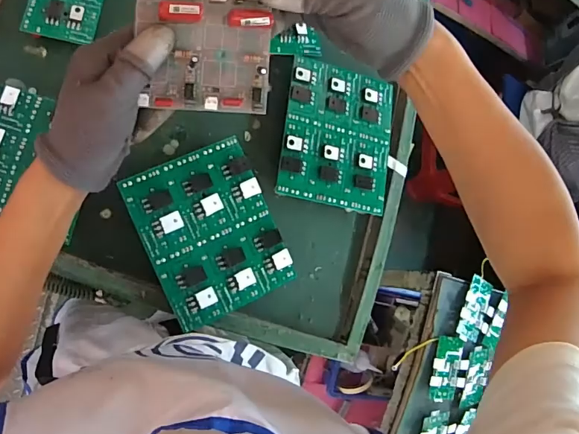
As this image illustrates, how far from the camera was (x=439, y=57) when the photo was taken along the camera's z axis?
0.928ft

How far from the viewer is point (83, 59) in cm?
25.8

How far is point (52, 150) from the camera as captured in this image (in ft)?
0.869

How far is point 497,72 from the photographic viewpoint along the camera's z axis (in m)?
1.576

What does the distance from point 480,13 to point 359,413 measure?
51.85 inches

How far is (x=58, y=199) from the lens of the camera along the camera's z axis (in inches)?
11.11

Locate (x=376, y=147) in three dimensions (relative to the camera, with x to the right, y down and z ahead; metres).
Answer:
(0.103, -0.079, 0.530)

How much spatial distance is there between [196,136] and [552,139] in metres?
1.030

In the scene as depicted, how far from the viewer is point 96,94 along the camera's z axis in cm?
25.1

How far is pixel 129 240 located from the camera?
458 mm

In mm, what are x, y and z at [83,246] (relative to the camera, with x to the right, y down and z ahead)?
(-208, 33, 440)

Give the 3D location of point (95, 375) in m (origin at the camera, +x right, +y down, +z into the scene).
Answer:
(-0.121, 0.106, 0.271)

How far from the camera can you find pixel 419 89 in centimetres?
30.7

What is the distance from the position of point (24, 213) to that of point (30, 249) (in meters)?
0.027

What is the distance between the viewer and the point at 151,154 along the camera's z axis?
475 mm
